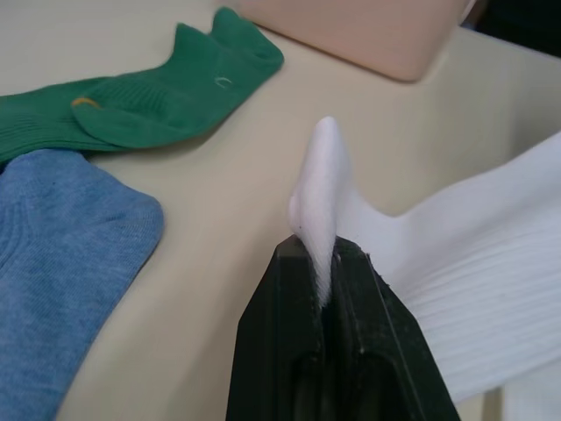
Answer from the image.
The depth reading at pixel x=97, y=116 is 193 millimetres.
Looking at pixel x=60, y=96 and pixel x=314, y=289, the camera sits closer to pixel x=314, y=289.
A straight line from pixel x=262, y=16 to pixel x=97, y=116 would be 235 millimetres long.
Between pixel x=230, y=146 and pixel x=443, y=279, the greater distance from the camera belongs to pixel x=230, y=146.
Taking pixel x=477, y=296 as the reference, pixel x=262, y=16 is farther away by 267 millimetres.
